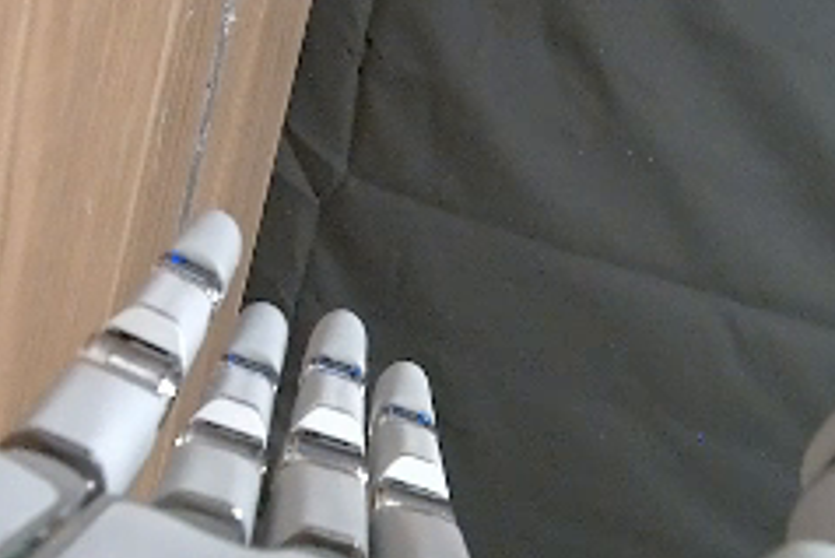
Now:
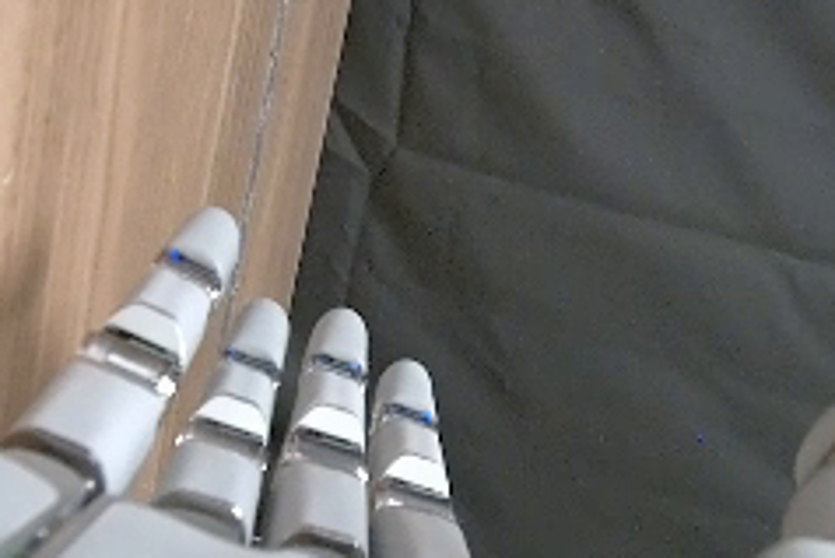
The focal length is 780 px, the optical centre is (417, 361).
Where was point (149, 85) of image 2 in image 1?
[57, 121]
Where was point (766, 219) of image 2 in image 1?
[708, 264]
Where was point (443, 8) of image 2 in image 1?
[397, 43]
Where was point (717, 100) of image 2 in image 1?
[663, 146]
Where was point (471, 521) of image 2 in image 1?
hidden
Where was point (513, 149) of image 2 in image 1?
[463, 184]
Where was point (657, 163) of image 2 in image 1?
[604, 204]
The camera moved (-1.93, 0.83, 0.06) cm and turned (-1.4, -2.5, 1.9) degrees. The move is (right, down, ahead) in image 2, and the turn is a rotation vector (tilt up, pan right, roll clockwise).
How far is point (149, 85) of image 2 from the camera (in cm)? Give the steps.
In image 1: (57, 121)
Lens distortion: small, but non-square pixels can throw off triangulation
Estimated depth: about 24.1 cm
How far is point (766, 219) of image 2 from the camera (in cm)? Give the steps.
In image 1: (708, 264)
Lens distortion: small, but non-square pixels can throw off triangulation
Estimated depth: about 69.8 cm
